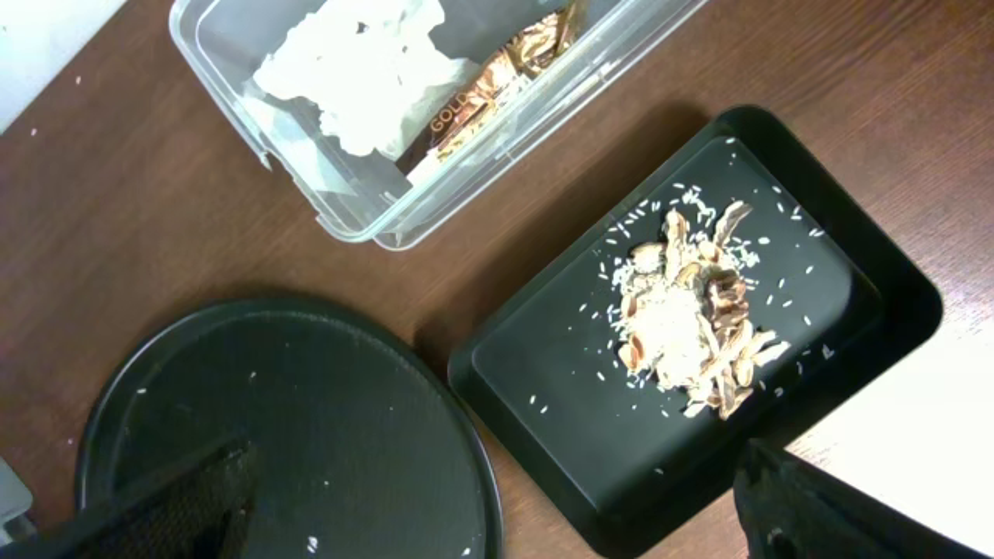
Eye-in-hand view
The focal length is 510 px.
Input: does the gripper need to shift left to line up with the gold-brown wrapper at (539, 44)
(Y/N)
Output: N.
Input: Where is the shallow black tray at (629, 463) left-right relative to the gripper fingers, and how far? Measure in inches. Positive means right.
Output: 4
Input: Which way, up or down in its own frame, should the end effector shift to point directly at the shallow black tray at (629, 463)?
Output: down
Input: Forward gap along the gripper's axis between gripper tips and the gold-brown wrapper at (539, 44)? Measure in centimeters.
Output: 30
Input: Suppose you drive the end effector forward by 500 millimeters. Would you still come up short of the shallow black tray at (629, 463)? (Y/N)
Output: N.
